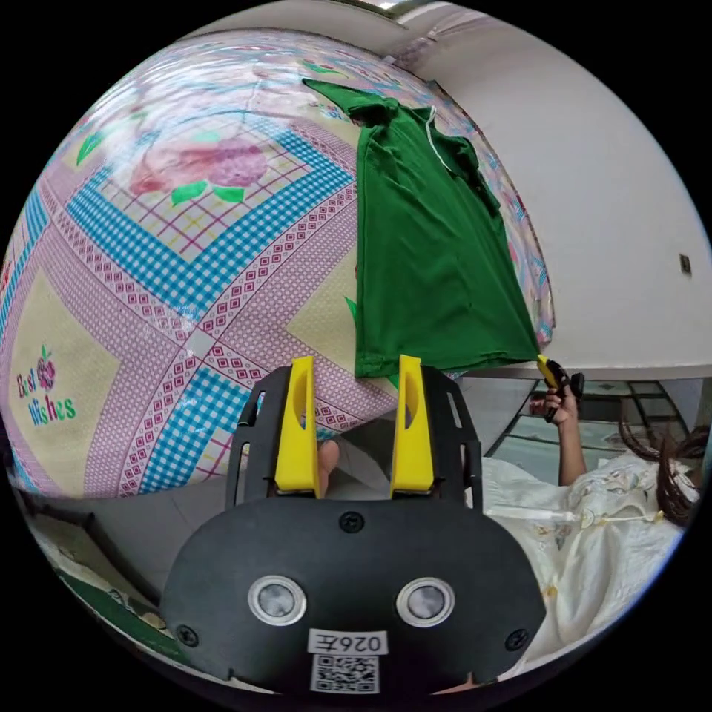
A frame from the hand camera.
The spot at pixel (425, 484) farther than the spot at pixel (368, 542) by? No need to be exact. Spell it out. Two centimetres
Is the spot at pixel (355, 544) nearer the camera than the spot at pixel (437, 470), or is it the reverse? The spot at pixel (355, 544)
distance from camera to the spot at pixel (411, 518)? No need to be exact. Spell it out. Five centimetres
